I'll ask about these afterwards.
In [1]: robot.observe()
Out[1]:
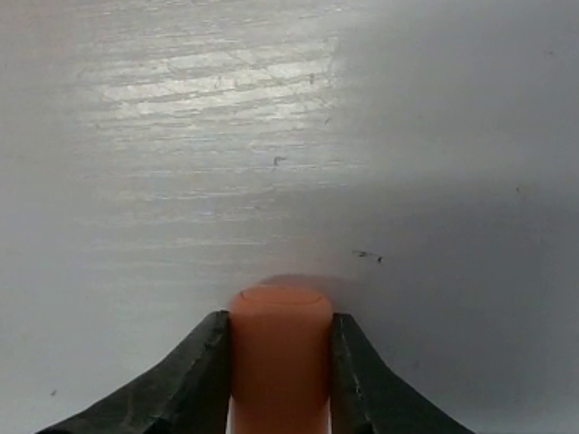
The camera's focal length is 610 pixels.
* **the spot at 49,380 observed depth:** 16 cm
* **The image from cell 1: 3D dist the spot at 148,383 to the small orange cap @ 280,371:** 4 cm
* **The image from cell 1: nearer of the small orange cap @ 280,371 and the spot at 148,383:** The spot at 148,383
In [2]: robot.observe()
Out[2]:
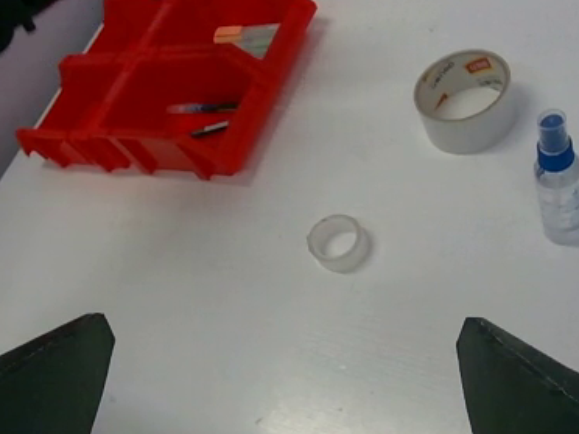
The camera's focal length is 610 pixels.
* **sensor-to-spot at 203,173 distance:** 67 cm
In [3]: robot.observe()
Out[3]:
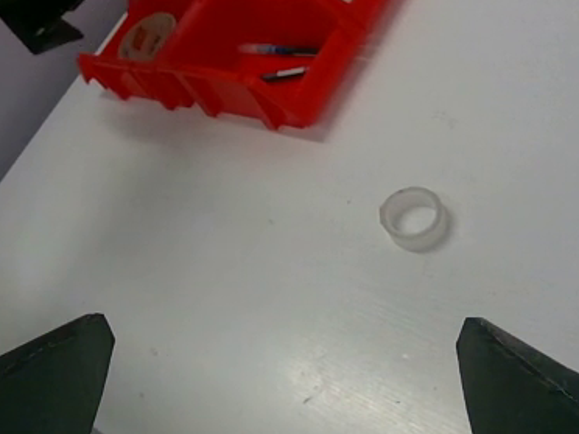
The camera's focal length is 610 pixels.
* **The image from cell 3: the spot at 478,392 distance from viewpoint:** 13 cm
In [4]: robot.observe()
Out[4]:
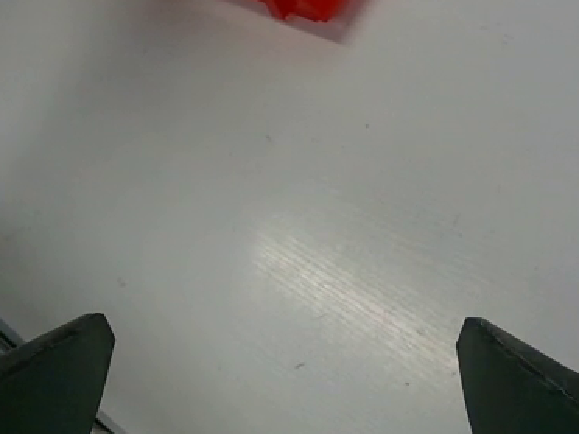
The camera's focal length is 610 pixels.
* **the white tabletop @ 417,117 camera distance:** 44 cm
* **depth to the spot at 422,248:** 40 cm
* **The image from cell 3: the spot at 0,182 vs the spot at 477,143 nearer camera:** The spot at 477,143
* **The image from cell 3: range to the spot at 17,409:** 10 cm
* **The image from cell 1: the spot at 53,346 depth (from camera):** 16 cm
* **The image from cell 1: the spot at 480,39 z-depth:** 13 cm
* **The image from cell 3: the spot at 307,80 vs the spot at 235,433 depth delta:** 11 cm
